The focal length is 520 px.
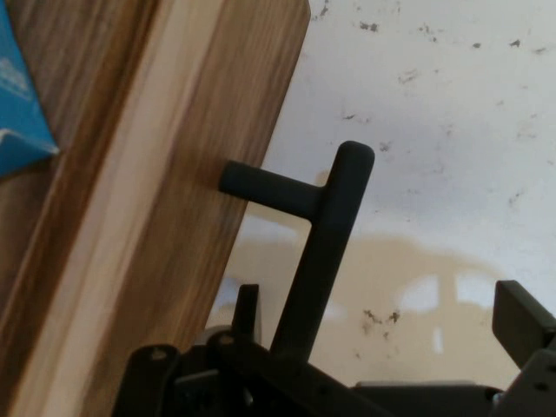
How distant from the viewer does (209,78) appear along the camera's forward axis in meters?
0.172

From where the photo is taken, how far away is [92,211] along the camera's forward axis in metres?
0.149

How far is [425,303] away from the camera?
0.257m

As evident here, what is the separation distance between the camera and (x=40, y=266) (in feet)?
0.478

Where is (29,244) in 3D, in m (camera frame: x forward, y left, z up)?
(0.145, 0.068, -0.010)

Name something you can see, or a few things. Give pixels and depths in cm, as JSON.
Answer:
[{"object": "handle", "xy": [334, 217], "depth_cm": 20.0}, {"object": "blue packet", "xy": [17, 103], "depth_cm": 13.1}]

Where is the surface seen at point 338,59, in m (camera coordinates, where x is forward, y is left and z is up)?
(0.285, -0.032, 0.080)

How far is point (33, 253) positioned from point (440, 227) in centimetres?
18.7

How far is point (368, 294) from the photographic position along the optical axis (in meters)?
0.263

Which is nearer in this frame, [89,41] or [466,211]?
[89,41]

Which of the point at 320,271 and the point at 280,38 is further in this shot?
the point at 280,38

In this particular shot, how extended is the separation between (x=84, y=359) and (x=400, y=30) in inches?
8.77

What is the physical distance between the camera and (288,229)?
10.85 inches

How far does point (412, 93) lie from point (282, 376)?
0.203 meters

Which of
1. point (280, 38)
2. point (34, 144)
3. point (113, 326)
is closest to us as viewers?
point (34, 144)

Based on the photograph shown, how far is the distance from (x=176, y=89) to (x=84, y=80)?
0.083ft

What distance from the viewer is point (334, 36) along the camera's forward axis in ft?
0.944

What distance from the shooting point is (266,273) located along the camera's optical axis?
0.274 metres
